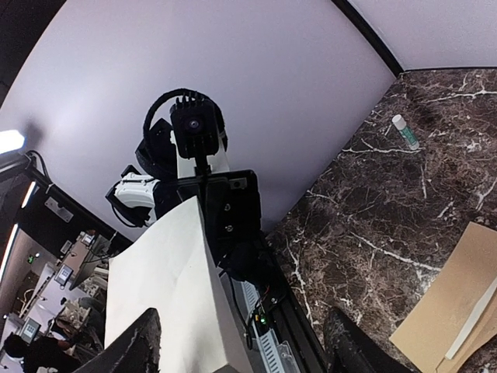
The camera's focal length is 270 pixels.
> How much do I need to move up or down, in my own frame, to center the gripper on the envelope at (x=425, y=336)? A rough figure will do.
down by 21 centimeters
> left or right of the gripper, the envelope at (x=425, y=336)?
right
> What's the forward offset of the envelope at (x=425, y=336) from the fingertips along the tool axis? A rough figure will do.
around 9 centimeters
